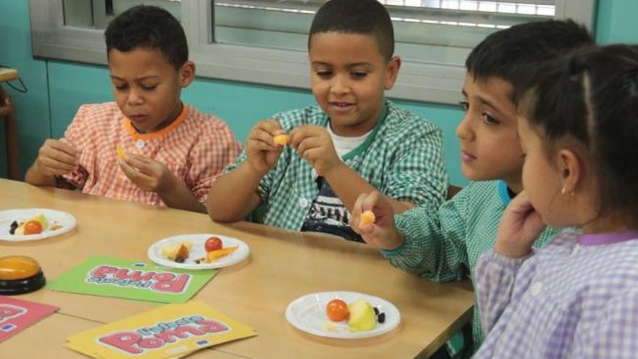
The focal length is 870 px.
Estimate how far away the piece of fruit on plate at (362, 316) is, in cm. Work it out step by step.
Edge pixels: (361, 300), (361, 332)
Physical size ≈ 5.1 cm
Apparent size = 332 - 300 = 32 px
Distance from the camera = focal length * physical size / apparent size = 870 * 5.1 / 32 = 138.7 cm
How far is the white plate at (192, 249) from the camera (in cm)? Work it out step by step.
Edge pixels: (147, 251), (250, 251)
Physical size ≈ 20.5 cm
Apparent size = 250 - 147 = 103 px
Distance from the camera = focal length * physical size / apparent size = 870 * 20.5 / 103 = 173.2 cm
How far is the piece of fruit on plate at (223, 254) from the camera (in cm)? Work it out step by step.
Edge pixels: (205, 258), (237, 248)
Physical size ≈ 6.5 cm
Apparent size = sqrt((237 - 205)^2 + (258 - 248)^2) = 34 px
Distance from the camera = focal length * physical size / apparent size = 870 * 6.5 / 34 = 166.3 cm
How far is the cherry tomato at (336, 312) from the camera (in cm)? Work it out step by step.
Edge pixels: (325, 310), (349, 310)
Physical size ≈ 3.9 cm
Apparent size = 349 - 325 = 24 px
Distance from the camera = focal length * physical size / apparent size = 870 * 3.9 / 24 = 141.4 cm
